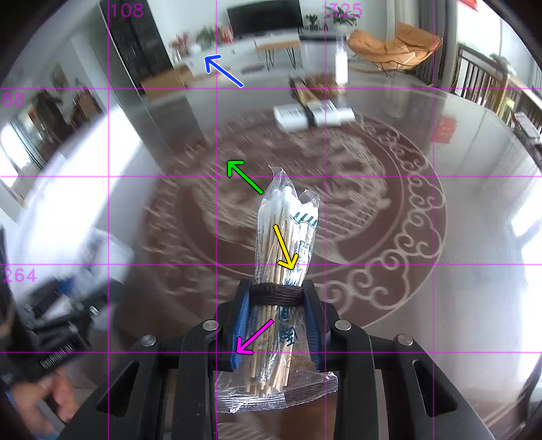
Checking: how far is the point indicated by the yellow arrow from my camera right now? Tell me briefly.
Its depth is about 4.3 inches.
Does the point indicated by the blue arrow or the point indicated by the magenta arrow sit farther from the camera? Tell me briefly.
The point indicated by the blue arrow.
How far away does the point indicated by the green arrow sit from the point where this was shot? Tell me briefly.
I'd say 9.4 inches.
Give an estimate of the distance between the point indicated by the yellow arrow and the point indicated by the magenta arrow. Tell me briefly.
~2.1 inches
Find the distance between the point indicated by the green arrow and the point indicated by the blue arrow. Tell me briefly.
About 116.3 inches.
